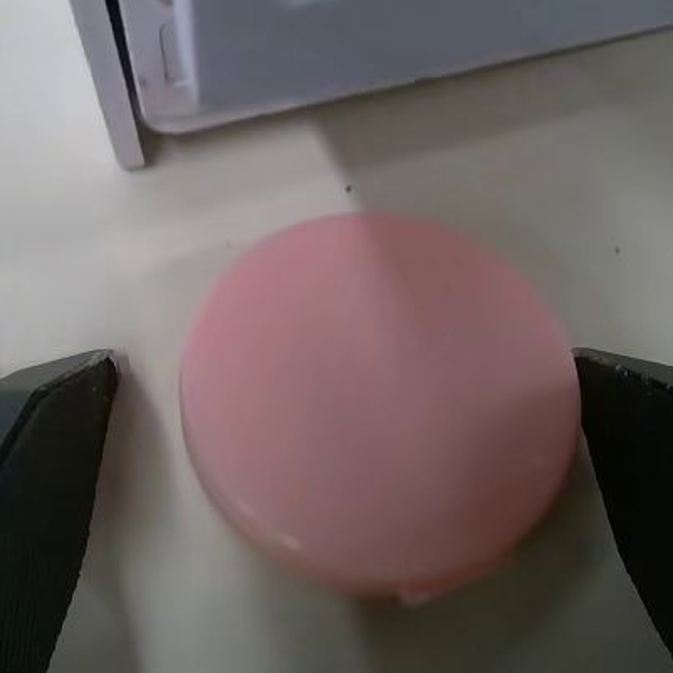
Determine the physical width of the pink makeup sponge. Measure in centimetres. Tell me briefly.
Probably around 5.0 cm.

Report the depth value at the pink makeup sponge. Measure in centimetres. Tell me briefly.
Estimated at 8.4 cm.

